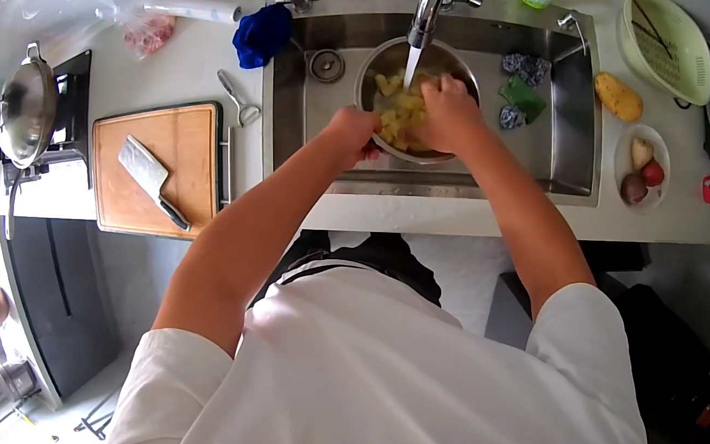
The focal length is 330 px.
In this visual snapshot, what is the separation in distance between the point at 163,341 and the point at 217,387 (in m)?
0.065

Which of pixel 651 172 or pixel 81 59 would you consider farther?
pixel 81 59

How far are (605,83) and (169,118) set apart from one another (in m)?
0.955

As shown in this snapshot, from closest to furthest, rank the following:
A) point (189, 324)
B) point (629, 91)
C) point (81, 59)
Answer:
point (189, 324), point (629, 91), point (81, 59)

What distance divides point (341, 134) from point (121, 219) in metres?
0.684

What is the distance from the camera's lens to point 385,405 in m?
0.213

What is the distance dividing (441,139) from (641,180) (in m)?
0.506

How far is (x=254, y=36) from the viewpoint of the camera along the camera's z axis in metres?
0.569

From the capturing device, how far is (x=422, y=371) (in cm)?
24.4

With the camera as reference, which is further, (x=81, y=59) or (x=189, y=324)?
(x=81, y=59)

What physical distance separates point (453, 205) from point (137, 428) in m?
0.635

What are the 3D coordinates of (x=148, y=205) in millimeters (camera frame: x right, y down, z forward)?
(-497, -42, 695)

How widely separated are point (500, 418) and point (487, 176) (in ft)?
1.015

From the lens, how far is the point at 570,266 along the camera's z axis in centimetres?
31.9

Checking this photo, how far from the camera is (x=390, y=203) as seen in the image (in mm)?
665

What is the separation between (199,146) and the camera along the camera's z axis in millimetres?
662

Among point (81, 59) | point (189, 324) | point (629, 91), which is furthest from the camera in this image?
point (81, 59)

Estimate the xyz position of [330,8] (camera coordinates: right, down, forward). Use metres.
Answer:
(-0.049, -0.450, 0.598)

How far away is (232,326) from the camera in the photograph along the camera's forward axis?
11.90 inches

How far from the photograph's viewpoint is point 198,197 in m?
0.680

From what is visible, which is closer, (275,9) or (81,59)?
(275,9)

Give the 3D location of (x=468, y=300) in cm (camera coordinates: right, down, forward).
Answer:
(51.1, 35.3, 141.1)

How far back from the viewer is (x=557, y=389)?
20.1 centimetres
